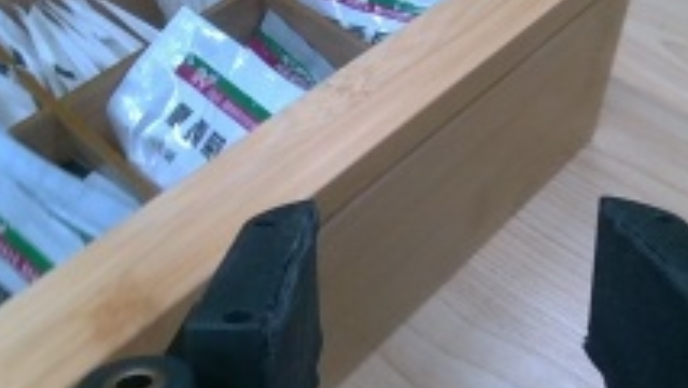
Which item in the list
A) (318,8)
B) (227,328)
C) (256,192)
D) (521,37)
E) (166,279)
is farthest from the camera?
(318,8)

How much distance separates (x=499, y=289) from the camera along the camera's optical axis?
22.5cm

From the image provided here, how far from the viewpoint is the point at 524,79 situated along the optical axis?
0.190m

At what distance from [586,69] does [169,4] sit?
0.144 meters

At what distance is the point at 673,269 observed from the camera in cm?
7.7

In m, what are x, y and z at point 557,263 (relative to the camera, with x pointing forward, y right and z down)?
(0.229, 0.071, 0.023)

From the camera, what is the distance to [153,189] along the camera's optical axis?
16.8 centimetres

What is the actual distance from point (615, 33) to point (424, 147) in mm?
93

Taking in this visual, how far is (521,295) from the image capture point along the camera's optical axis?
0.223m

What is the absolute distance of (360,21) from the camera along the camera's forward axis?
0.207 meters

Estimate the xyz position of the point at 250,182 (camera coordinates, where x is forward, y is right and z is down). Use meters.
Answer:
(0.152, -0.019, -0.002)

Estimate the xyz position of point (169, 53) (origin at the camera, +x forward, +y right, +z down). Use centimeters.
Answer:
(19.4, -4.6, -3.8)

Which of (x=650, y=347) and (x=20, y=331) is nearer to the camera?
(x=650, y=347)

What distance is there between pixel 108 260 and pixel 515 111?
115 mm

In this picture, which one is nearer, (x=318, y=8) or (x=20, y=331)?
(x=20, y=331)

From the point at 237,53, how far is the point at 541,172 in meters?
0.113

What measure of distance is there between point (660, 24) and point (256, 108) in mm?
208

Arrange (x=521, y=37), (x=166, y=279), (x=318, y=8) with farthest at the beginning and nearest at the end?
1. (x=318, y=8)
2. (x=521, y=37)
3. (x=166, y=279)

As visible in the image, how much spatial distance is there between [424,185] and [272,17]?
0.077 meters

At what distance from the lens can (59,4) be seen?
0.234 metres

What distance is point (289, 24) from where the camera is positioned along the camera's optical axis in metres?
0.214

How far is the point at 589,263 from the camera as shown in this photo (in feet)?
0.749
